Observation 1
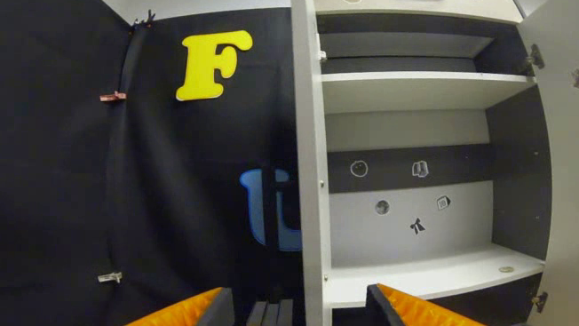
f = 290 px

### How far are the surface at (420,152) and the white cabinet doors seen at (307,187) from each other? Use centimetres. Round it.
60 centimetres or so.

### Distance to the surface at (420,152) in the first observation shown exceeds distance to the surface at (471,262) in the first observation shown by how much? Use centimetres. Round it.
by 16 centimetres

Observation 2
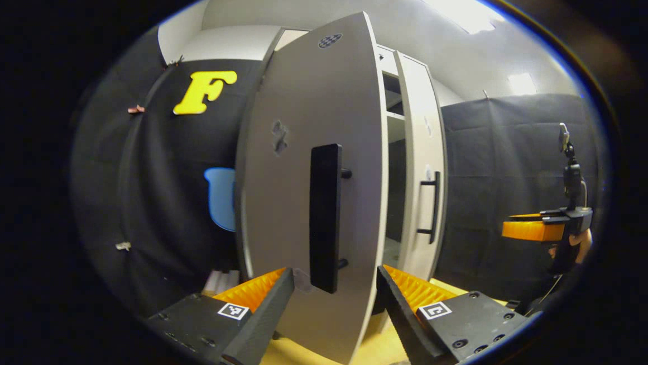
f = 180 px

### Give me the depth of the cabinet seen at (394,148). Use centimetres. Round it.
66 centimetres.

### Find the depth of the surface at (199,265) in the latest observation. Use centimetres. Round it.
Roughly 65 centimetres from the viewpoint.

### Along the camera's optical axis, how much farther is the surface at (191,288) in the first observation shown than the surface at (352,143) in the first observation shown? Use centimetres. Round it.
My estimate is 17 centimetres.

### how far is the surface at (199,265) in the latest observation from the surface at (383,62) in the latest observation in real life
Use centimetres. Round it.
About 123 centimetres, straight-line.

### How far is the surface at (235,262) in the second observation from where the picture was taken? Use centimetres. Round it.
It's roughly 72 centimetres from the lens.

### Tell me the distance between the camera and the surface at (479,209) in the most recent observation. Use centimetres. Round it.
Around 76 centimetres.

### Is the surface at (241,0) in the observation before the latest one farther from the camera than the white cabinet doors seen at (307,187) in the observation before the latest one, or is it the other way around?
The surface at (241,0) in the observation before the latest one, I'd say.

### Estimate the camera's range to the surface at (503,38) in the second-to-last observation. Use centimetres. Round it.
49 centimetres, roughly.

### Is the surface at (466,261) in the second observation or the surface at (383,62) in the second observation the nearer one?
The surface at (383,62) in the second observation is nearer the lens.

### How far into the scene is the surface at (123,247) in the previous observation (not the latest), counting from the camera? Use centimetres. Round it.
The camera is 84 centimetres from the surface at (123,247) in the previous observation (not the latest).

